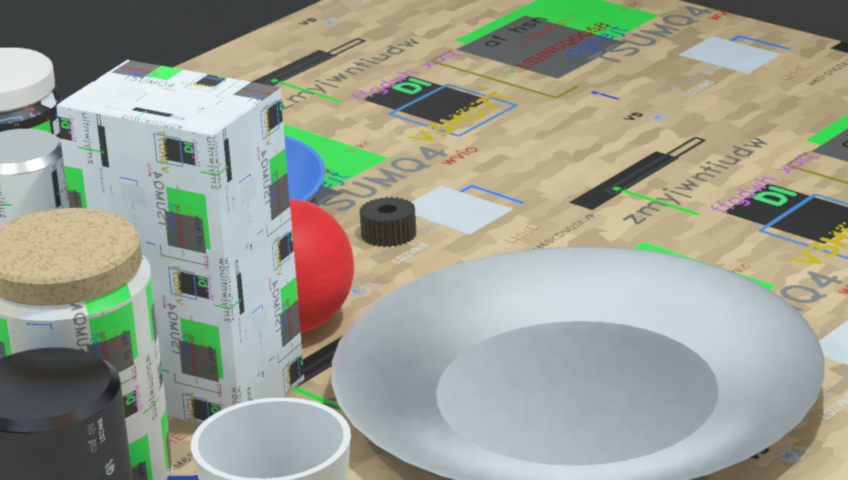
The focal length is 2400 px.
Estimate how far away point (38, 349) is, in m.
1.144
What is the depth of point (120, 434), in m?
1.118
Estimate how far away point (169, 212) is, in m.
1.231
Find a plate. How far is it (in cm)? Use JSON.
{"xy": [578, 367], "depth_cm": 131.4}
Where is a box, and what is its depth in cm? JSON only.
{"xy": [197, 223], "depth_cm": 122.5}
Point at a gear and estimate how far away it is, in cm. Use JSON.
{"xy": [388, 222], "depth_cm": 145.3}
